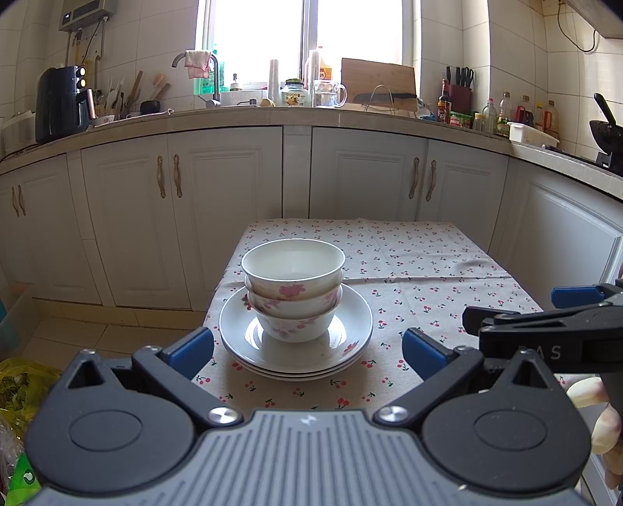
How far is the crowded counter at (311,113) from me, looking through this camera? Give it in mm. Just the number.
761

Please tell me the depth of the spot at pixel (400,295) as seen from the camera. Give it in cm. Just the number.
46

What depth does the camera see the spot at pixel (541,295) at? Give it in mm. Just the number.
749

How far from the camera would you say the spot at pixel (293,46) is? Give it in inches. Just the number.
46

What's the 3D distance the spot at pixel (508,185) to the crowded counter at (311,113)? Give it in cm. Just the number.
80

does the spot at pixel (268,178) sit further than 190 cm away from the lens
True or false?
false

